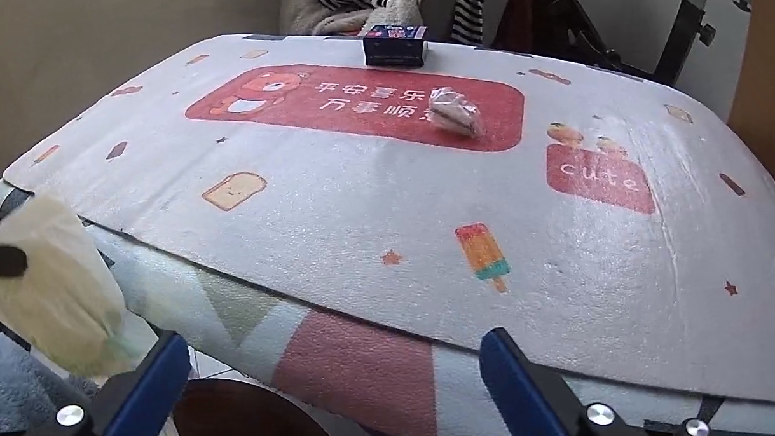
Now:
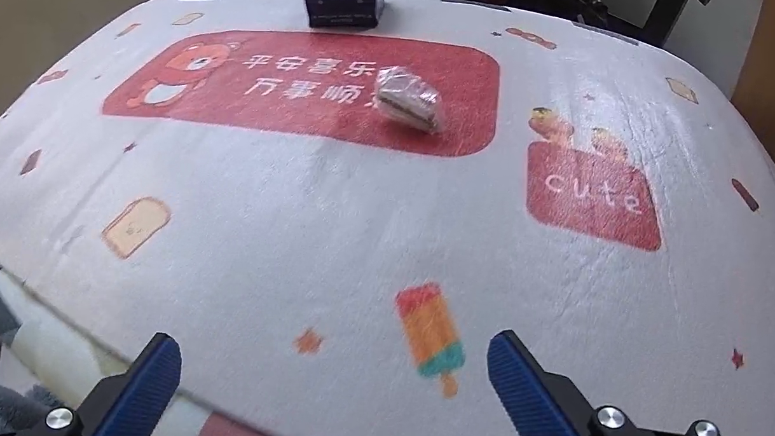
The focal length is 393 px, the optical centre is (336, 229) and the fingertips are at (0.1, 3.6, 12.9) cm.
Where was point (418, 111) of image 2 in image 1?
[463, 119]
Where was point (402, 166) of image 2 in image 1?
[452, 156]
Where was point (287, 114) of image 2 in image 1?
[357, 122]
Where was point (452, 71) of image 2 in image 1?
[487, 99]
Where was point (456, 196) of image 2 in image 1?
[494, 175]
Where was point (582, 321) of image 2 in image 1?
[594, 251]
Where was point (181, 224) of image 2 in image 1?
[276, 189]
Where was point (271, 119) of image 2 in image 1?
[345, 125]
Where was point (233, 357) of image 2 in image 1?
[329, 269]
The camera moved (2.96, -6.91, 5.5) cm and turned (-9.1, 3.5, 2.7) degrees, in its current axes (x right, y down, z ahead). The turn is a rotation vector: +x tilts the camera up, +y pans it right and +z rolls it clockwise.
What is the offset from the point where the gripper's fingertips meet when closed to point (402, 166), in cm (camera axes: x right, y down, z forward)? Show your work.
In image 1: (452, 156)
Lens distortion: small
With the camera's turn undone = (452, 156) rotated by (9.1, -3.5, -2.7) degrees = (426, 86)
Parallax in y = 86 − 166 = -80 px
Pixels from centre = 86 − 229 = -143 px
Depth = (focal length × move down − pixels from centre × move ahead) / parallax = (393 × (-6.91) − (-143) × 5.5) / (-80) = (-2715.63 − (-786.5)) / (-80) = -1929.13 / (-80) = 24.1 cm
Right of the camera = (x − centre x) × depth / focal length = (402 − 336) × 24.1 / 393 = 4.0 cm
Down from the camera = (y − centre y) × depth / focal length = (166 − 229) × 24.1 / 393 = -3.9 cm
From the fingertips = (right, down, depth) − fingertips = (4.0, -3.9, 24.1) − (0.1, 3.6, 12.9) = (3.9, -7.5, 11.2) cm
Between the fingers? no
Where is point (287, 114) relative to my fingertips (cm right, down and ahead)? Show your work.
In image 1: (357, 122)
Lens distortion: small
With the camera's turn undone = (357, 122) rotated by (9.1, -3.5, -2.7) degrees = (327, 51)
Parallax in y = 51 − 114 = -63 px
Pixels from centre = 51 − 229 = -178 px
Depth = (focal length × move down − pixels from centre × move ahead) / parallax = (393 × (-6.91) − (-178) × 5.5) / (-63) = (-2715.63 − (-979)) / (-63) = -1736.63 / (-63) = 27.6 cm
Right of the camera ≈ -3.5 cm
Down from the camera ≈ -8.4 cm
From the fingertips = (right, down, depth) − fingertips = (-3.5, -8.4, 27.6) − (0.1, 3.6, 12.9) = (-3.6, -12.0, 14.7) cm
Between the fingers? no
